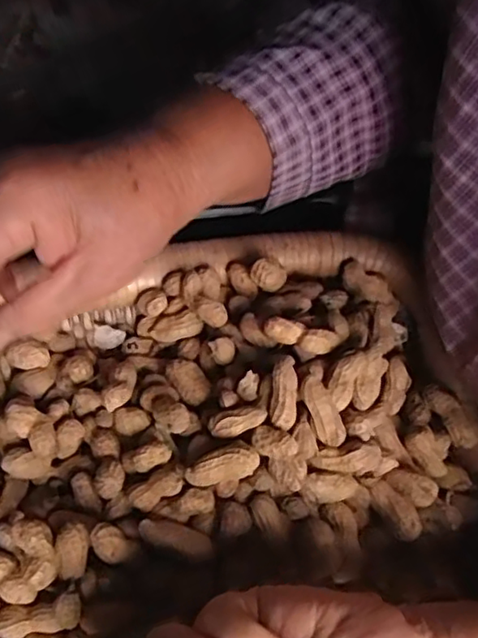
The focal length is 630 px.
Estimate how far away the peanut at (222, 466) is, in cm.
29.9
